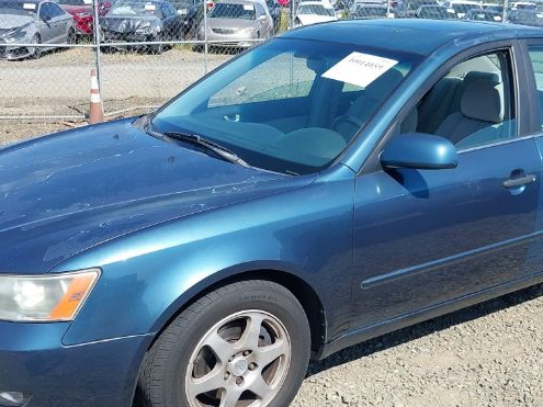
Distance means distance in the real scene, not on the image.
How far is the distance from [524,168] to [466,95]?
48 centimetres

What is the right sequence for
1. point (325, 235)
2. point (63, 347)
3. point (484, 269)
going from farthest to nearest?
point (484, 269) → point (325, 235) → point (63, 347)

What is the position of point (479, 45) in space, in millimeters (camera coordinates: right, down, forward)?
(1067, -807, 4058)

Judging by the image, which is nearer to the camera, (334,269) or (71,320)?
(71,320)

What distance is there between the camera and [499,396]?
3.78 m

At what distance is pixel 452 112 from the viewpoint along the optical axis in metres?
3.97

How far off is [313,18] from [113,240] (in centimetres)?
1661

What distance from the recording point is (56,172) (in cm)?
368

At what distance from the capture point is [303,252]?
328cm

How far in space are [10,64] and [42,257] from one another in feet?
43.1

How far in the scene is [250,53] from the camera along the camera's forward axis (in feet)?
15.6

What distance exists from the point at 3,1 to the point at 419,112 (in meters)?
15.9

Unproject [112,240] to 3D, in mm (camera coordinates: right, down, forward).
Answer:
(-586, 139, 2936)

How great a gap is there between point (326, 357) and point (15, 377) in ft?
5.15

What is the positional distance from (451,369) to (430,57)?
159cm

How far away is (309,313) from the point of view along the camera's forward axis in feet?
11.4

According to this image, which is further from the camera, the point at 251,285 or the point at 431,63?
the point at 431,63

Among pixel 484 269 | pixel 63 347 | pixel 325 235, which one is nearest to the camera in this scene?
pixel 63 347

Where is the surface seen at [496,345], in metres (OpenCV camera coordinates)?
(1.26, 0.79, 4.32)

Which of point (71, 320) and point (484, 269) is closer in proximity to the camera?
point (71, 320)

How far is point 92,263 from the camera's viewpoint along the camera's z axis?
2.86 meters

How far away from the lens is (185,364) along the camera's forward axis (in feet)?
10.0

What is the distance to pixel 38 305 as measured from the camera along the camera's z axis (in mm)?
2834
